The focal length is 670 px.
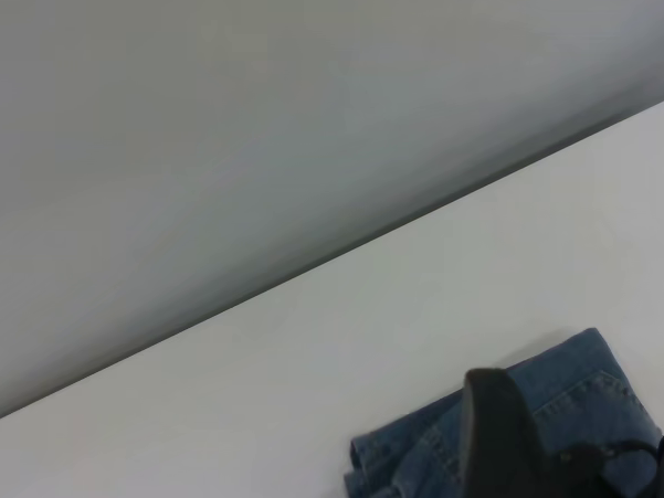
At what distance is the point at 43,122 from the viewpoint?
372 mm

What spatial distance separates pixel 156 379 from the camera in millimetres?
510

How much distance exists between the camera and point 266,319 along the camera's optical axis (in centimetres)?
52.4

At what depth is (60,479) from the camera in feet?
1.544

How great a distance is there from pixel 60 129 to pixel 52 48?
5.4cm

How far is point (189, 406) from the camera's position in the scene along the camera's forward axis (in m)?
0.489

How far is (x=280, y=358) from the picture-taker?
1.635 feet

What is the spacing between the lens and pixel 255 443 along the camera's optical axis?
458mm

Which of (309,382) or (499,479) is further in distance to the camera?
(309,382)

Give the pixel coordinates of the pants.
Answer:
(569, 377)

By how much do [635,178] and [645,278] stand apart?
103mm

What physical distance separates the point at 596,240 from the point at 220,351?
11.48 inches

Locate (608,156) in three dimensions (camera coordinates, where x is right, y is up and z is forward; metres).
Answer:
(0.225, 0.076, 0.554)

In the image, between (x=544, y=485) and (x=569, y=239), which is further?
(x=569, y=239)

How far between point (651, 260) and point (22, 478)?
0.465 meters

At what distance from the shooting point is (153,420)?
48.8 cm

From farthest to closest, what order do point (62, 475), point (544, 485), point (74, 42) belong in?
point (62, 475), point (74, 42), point (544, 485)

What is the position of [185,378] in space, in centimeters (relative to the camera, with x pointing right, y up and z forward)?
(-10.9, -9.7, 50.6)
